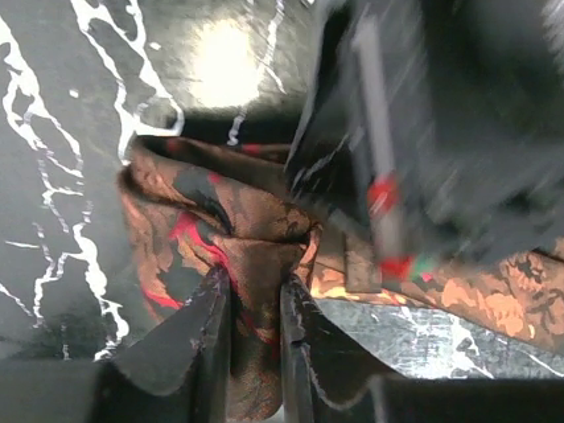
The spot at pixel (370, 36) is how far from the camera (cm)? 9.5 cm.
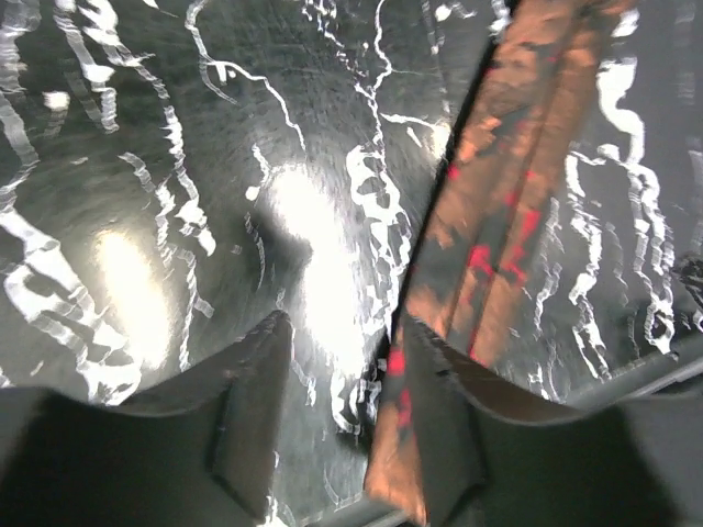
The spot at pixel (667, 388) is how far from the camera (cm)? 33.0 cm.
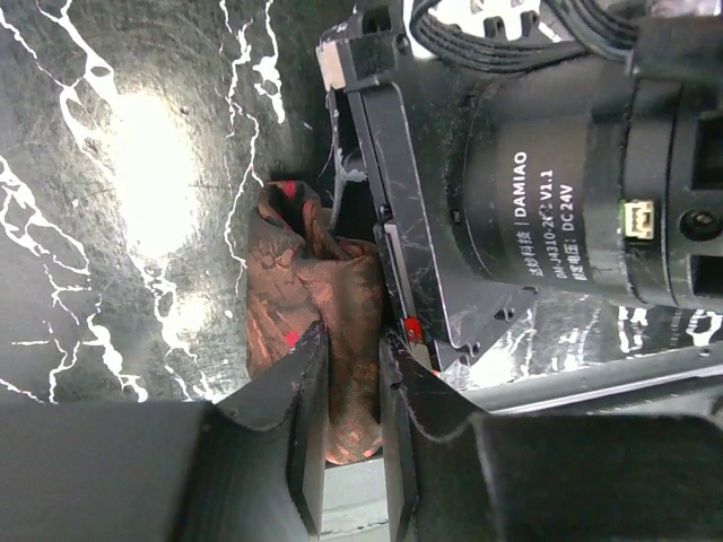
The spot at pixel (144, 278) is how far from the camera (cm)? 21.3 cm.
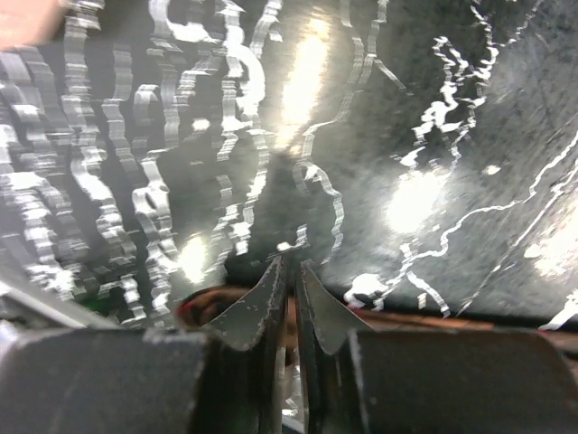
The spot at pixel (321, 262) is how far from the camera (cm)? 22.6 cm.
